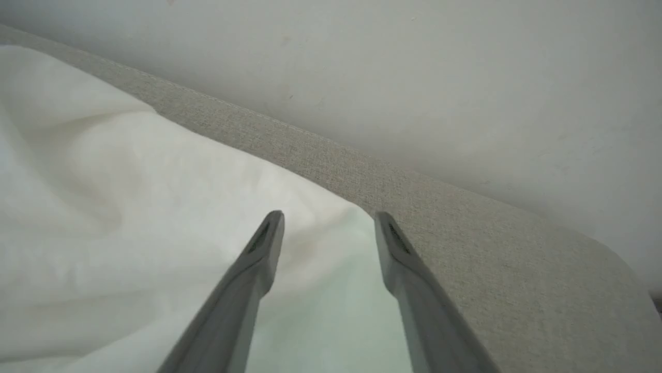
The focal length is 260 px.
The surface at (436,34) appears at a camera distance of 7in.
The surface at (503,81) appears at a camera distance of 8in.
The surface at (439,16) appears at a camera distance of 7in.
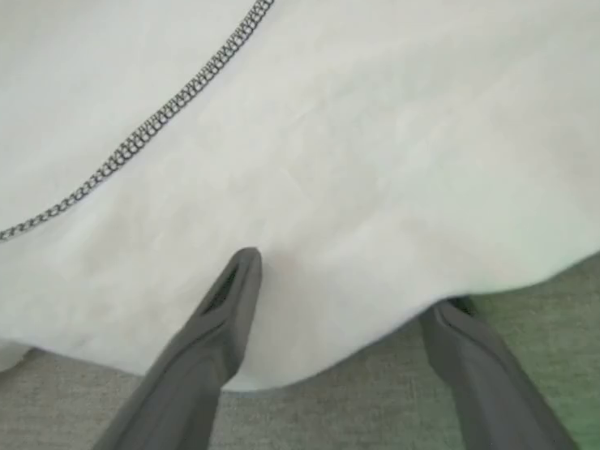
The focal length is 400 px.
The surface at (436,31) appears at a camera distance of 4in.
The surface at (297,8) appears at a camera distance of 5in.
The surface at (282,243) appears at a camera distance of 4in.
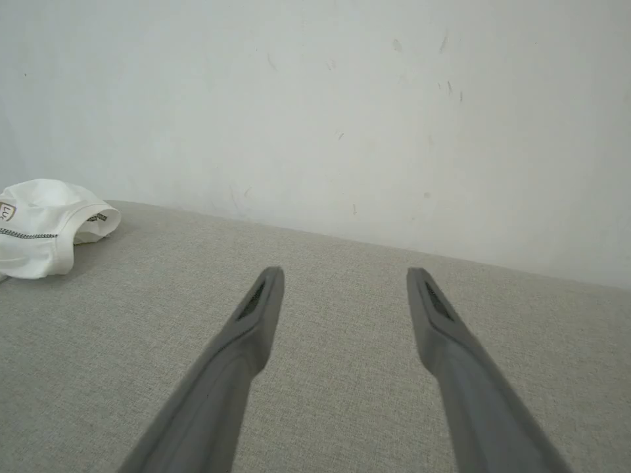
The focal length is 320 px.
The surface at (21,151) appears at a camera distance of 35in.
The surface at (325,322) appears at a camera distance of 12in.
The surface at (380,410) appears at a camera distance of 9in.
